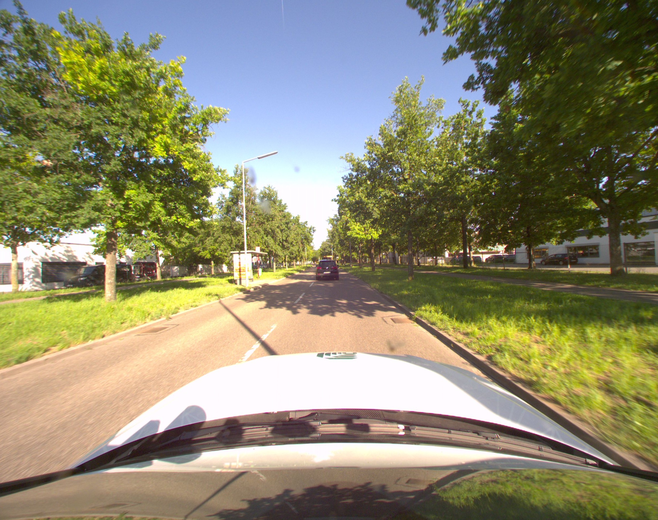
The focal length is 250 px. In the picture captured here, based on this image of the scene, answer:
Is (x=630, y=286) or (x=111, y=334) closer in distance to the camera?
(x=111, y=334)

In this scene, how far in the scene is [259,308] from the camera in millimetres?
8553

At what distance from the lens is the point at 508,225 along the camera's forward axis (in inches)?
938

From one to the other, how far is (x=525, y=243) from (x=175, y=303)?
2416cm

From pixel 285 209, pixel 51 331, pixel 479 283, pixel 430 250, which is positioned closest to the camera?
pixel 51 331

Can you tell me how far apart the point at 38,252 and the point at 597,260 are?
58570 millimetres

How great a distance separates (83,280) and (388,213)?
2668 centimetres

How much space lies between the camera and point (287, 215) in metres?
32.8

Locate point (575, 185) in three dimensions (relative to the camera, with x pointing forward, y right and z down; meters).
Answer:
(12.10, 11.89, -3.55)

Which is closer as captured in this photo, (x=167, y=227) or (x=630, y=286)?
(x=630, y=286)

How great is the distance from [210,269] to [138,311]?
39.8 meters

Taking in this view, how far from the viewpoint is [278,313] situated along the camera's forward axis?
24.2ft

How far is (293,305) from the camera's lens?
876 centimetres

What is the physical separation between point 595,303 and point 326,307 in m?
7.22

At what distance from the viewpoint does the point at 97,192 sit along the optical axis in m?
9.27

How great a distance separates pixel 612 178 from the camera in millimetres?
12329

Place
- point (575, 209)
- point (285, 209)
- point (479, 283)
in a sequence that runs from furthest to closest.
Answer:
point (285, 209), point (575, 209), point (479, 283)

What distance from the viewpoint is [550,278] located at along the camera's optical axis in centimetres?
1197

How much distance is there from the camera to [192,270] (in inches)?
1577

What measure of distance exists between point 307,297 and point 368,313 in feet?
12.8

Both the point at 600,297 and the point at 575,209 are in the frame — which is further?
the point at 575,209

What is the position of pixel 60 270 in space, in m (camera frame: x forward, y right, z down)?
(24.37, -27.00, 1.12)

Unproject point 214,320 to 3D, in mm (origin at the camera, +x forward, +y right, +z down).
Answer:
(7148, -3445, 1764)
